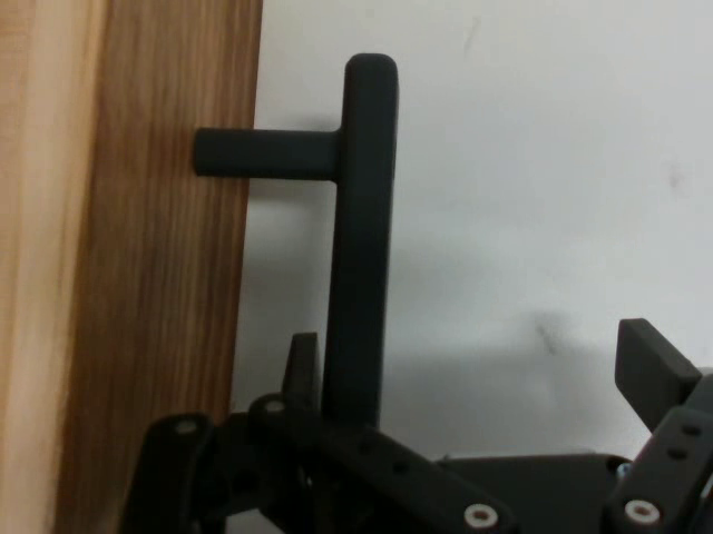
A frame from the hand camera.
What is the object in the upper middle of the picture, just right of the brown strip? It is a black bar handle.
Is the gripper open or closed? The gripper is open.
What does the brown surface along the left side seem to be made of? It seems to be made of wood.
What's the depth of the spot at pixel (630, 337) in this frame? 0.176 meters
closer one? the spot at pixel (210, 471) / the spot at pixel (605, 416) the spot at pixel (210, 471)
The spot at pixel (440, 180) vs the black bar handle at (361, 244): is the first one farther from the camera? yes
